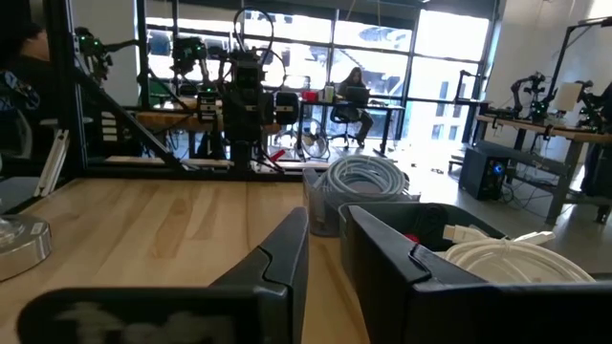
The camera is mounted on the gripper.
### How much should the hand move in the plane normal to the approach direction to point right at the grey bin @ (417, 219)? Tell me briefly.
Move 160 millimetres to the right and 182 millimetres down.

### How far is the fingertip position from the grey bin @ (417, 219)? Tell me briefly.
I'd put it at 405 millimetres.

